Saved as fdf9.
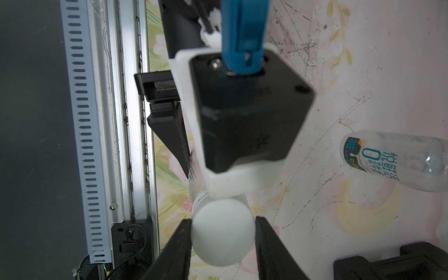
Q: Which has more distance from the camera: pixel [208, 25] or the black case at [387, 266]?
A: black case at [387, 266]
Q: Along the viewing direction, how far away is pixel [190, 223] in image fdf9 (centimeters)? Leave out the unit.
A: 9.1
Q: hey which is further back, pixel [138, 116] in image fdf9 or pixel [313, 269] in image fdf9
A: pixel [313, 269] in image fdf9
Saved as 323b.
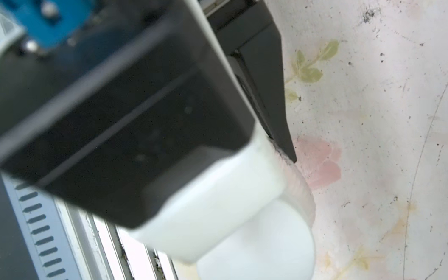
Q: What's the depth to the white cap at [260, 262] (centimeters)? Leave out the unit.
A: 8.4
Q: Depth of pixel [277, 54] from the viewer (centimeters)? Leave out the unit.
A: 12.8
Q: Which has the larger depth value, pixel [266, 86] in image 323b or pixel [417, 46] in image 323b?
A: pixel [417, 46] in image 323b
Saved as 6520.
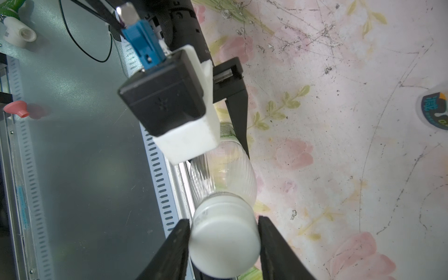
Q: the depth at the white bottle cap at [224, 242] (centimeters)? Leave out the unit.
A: 8.0
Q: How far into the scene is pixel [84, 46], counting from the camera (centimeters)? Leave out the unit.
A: 40.8
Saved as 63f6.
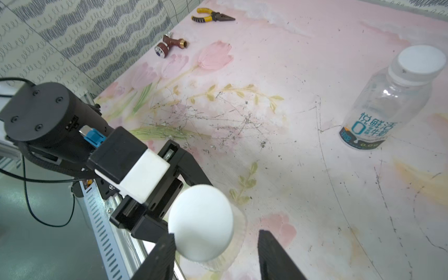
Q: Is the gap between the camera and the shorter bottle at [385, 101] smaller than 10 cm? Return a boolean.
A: false
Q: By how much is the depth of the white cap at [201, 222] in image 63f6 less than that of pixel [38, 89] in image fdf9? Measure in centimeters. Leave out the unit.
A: 16.9
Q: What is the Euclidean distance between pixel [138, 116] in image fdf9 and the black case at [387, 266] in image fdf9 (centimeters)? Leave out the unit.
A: 56.2
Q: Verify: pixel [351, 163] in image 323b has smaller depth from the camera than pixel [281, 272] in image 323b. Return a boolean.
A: false
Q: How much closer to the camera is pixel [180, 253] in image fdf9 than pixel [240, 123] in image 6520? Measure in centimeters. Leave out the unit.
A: 8.3
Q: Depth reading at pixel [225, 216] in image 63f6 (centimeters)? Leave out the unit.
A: 9.3
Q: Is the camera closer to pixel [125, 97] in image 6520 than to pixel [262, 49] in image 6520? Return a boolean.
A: true
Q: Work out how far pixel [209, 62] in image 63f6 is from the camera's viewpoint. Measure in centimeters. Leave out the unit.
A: 51.6
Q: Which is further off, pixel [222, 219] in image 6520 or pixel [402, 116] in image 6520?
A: pixel [402, 116] in image 6520
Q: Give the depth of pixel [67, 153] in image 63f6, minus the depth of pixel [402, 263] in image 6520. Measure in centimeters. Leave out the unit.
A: -8.7
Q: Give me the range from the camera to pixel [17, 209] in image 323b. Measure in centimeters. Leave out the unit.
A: 32.3
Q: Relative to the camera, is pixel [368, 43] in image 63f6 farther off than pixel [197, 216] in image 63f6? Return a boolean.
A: true
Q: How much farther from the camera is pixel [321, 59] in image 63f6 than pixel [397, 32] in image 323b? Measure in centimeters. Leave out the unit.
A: 15.3
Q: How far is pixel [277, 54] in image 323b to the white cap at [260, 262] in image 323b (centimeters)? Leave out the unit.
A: 8.5
